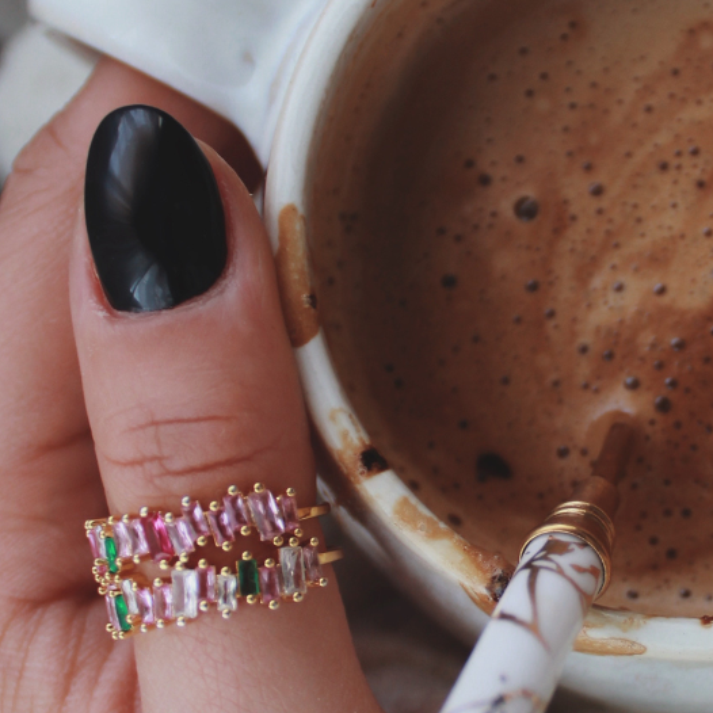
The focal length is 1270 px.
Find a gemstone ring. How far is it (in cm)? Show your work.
Pixel: (205, 578)
Edge pixels: (94, 578), (339, 551)
Size in pixels = √((339 - 94)² + (578 - 551)²) = 246 px
Physical size ≈ 2.1 cm
Depth = focal length · physical size / size in pixels = 1270 · 2.1 / 246 = 10.8 cm
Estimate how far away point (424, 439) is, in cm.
12.8
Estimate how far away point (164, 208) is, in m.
0.106
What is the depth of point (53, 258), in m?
0.133
